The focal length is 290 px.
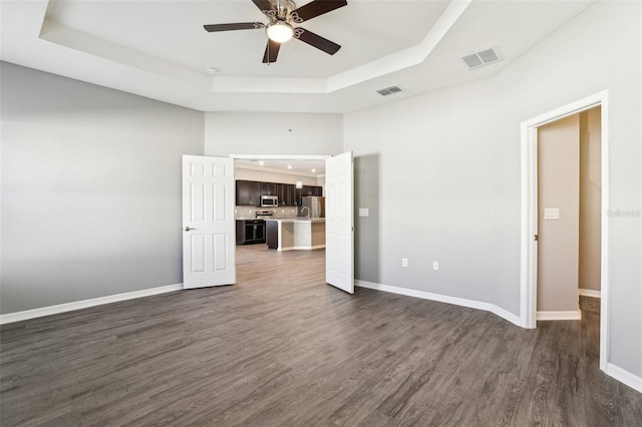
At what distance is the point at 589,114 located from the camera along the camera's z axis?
3873mm

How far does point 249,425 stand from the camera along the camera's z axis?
1.65 m

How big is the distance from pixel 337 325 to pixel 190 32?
11.2 feet

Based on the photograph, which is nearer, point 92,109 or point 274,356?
point 274,356

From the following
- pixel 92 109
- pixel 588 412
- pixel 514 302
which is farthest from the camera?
pixel 92 109

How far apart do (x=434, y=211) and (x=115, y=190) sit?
4332mm

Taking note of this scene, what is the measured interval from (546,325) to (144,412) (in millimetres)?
3683

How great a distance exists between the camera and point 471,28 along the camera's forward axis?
256cm

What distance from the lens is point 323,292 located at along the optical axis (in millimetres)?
4312

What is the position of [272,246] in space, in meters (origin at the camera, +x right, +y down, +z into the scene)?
(-1.51, 1.01, 8.91)

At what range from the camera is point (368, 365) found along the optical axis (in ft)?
7.46

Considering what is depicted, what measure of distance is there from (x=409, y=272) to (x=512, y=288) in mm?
1265

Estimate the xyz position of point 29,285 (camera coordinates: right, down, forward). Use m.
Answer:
(-3.33, 0.82, 3.29)

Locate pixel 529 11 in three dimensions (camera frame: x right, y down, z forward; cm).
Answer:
(169, -164, 234)

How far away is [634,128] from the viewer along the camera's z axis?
1972 millimetres

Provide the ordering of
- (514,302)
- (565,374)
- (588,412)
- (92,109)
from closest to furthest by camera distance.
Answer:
1. (588,412)
2. (565,374)
3. (514,302)
4. (92,109)

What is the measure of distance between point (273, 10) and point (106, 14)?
1.70 metres

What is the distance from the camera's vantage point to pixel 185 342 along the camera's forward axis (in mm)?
2695

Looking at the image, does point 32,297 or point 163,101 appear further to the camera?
point 163,101

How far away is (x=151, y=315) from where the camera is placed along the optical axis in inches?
133

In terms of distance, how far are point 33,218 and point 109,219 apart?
72cm

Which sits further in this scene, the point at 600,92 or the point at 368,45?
the point at 368,45

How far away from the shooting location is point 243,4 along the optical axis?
256cm
